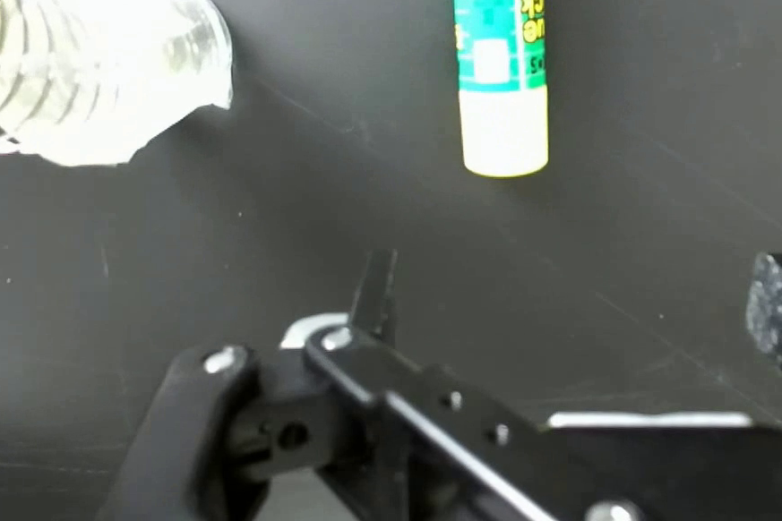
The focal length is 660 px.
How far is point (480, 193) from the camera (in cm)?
26.5
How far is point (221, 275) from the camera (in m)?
0.282
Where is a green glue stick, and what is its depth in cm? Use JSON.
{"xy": [502, 112], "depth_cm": 22.3}
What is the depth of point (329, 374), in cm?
10.6
